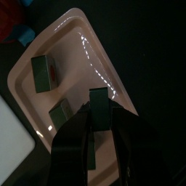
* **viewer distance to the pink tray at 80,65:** 18 centimetres
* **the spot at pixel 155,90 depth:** 20 centimetres
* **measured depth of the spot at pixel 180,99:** 20 centimetres
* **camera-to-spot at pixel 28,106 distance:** 18 centimetres
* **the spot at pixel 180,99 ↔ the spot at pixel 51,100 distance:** 23 centimetres
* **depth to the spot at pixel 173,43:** 19 centimetres
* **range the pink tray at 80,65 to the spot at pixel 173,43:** 16 centimetres
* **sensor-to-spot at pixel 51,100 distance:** 19 centimetres
